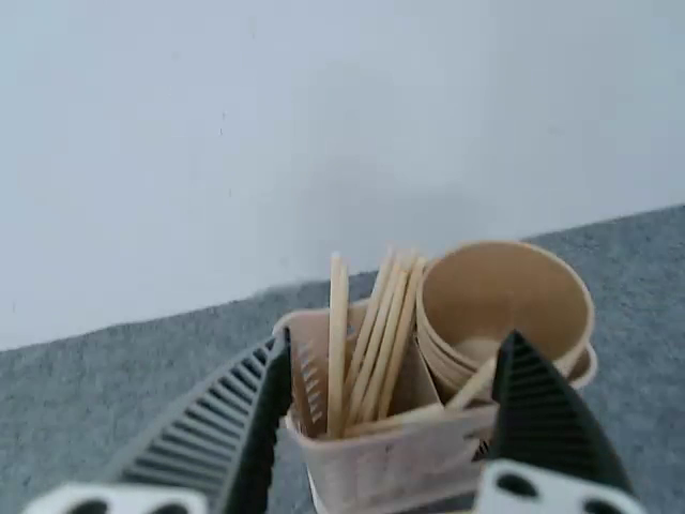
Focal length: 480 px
Which sits closer to the camera, pixel (256, 17) or pixel (85, 228), in this frame?
=> Pixel (256, 17), I think.
Which sits closer to the camera, the plain white wall at (321, 130) or pixel (116, 313), in this frame?
=> The plain white wall at (321, 130), I think.
Which sits closer to the camera, pixel (571, 241) or pixel (267, 121), in this frame?
=> Pixel (267, 121), I think.
Let me know the depth of pixel (593, 101).
=> 0.365 meters, roughly.
